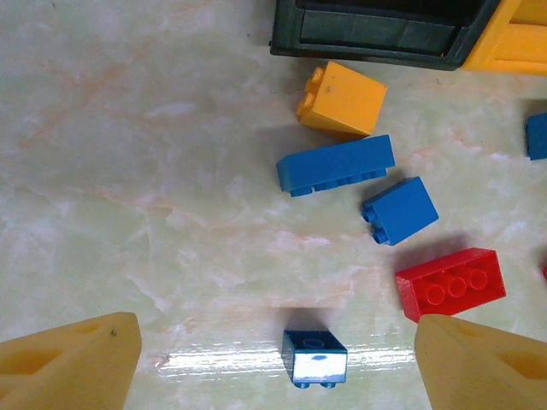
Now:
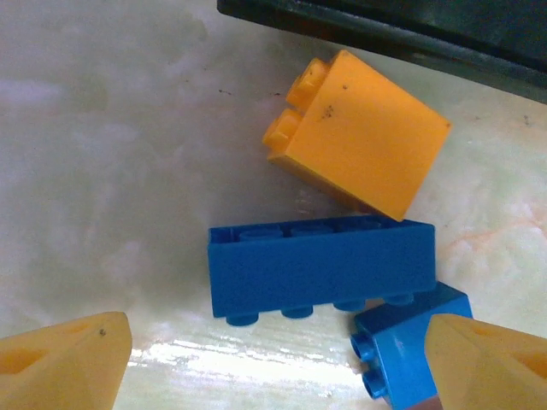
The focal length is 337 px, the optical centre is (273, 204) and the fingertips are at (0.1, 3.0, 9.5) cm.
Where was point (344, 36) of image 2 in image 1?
[329, 55]
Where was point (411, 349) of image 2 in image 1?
[395, 208]
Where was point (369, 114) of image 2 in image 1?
[347, 87]
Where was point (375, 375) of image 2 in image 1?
[379, 229]
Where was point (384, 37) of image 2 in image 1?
[349, 51]
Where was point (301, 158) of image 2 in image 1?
[320, 111]
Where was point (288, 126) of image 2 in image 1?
[311, 99]
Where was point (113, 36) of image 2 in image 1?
[215, 74]
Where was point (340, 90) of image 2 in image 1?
[331, 79]
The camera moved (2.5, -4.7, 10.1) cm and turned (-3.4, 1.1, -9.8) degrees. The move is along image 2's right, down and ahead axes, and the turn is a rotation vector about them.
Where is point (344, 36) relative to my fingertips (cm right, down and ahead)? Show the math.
In image 1: (329, 55)
Lens distortion: small
Without the rotation = (329, 55) rotated by (3.4, -1.1, 9.8) degrees = (351, 43)
Parallax in x = 351 - 344 = 7 px, too small to triangulate
Depth ~ 9.0 cm
Right of the camera = (x - centre x) * depth / focal length = (344 - 273) * 9.0 / 337 = 1.9 cm
Down from the camera = (y - centre y) * depth / focal length = (36 - 204) * 9.0 / 337 = -4.5 cm
From the fingertips = (right, down, depth) - fingertips = (1.9, -4.5, 9.0) - (0.1, 3.0, 9.5) = (1.8, -7.5, -0.5) cm
If I closed now, would that point be between the fingertips? no
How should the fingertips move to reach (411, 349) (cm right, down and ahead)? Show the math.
In image 1: (395, 208)
Lens distortion: small
Without the rotation = (395, 208) rotated by (3.4, -1.1, 9.8) degrees = (387, 208)
Parallax in y = 208 - 349 = -141 px
Pixels from centre = 208 - 204 = 4 px
Depth = (focal length * move down - pixels from centre * move ahead) / parallax = (337 * (-4.7) - 4 * 10.1) / (-141) = (-1583.9 - 40.4) / (-141) = -1624.3 / (-141) = 11.5 cm
Right of the camera = (x - centre x) * depth / focal length = (411 - 273) * 11.5 / 337 = 4.7 cm
Down from the camera = (y - centre y) * depth / focal length = (349 - 204) * 11.5 / 337 = 4.9 cm
From the fingertips = (right, down, depth) - fingertips = (4.7, 4.9, 11.5) - (0.1, 3.0, 9.5) = (4.6, 1.9, 2.0) cm
If I closed now, would that point be between the fingertips? no
